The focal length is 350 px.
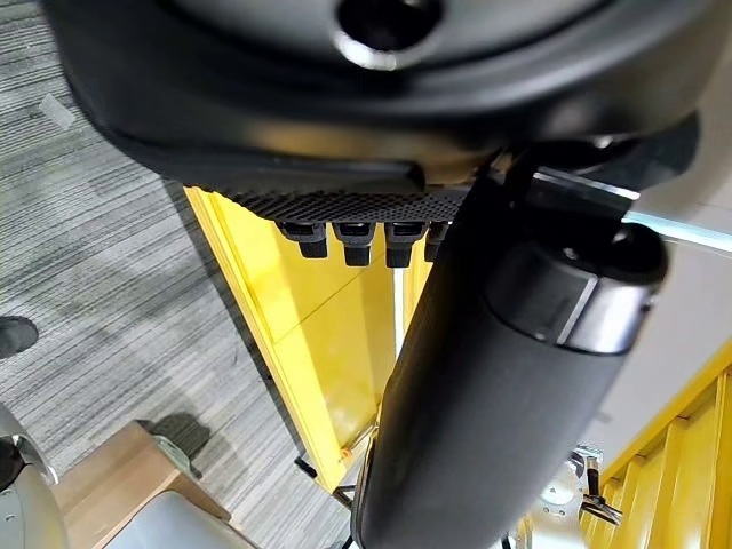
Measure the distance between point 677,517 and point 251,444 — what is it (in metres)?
0.970

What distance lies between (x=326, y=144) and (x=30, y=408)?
0.781 metres

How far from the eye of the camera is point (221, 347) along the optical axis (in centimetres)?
79.7

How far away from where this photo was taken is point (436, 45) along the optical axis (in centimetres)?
3.7

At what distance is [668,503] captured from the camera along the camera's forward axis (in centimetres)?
58.0

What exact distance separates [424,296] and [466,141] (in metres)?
0.031

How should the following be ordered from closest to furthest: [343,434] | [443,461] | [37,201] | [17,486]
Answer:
[443,461]
[17,486]
[37,201]
[343,434]

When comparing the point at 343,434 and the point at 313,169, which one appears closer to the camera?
the point at 313,169

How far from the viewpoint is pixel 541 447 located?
0.063 meters

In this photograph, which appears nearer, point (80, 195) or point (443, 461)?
point (443, 461)

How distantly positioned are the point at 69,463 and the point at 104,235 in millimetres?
428

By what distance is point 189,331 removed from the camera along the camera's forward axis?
0.721 meters

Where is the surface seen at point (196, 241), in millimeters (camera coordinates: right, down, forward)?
(-360, -92, 668)

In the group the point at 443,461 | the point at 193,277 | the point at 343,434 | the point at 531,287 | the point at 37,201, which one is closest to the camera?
the point at 531,287

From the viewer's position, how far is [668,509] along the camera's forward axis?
0.572 meters

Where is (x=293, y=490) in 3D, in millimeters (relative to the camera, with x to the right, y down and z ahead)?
(-332, 748, 1294)

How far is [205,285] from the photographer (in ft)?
2.344

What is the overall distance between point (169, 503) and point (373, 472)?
27.36 inches

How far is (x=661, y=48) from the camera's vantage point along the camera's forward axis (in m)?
0.037

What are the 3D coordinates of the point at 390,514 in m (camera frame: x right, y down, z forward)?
(0.002, 0.057, 0.088)

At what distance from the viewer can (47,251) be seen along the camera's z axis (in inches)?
19.79

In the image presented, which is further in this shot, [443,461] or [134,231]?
[134,231]

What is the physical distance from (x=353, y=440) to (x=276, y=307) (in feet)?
2.229
